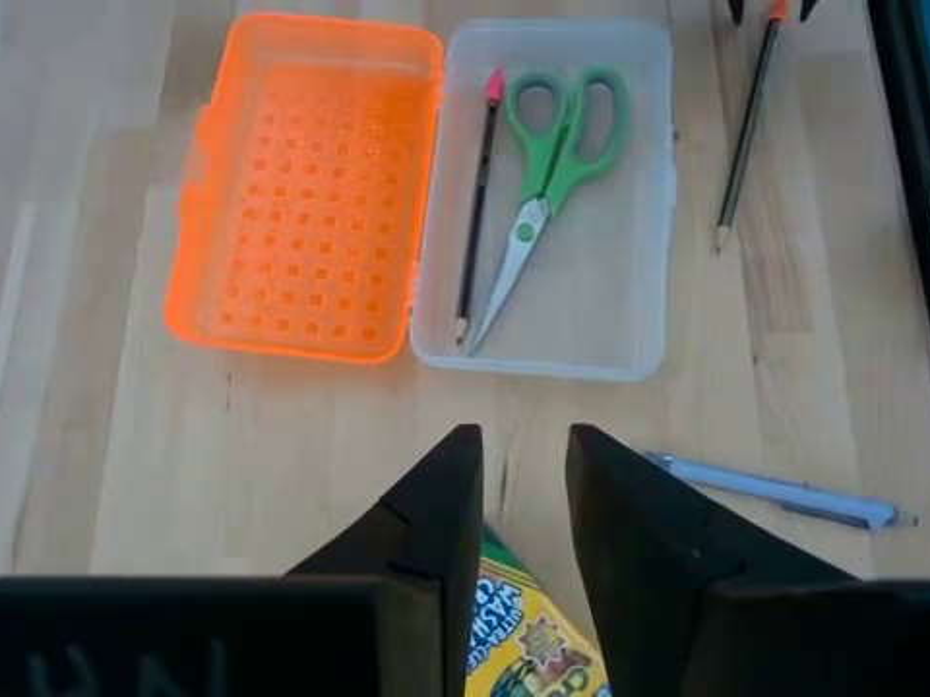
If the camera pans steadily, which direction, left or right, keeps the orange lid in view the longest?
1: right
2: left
2
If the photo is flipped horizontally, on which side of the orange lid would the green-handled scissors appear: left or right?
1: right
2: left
2
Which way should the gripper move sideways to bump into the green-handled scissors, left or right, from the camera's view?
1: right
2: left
1
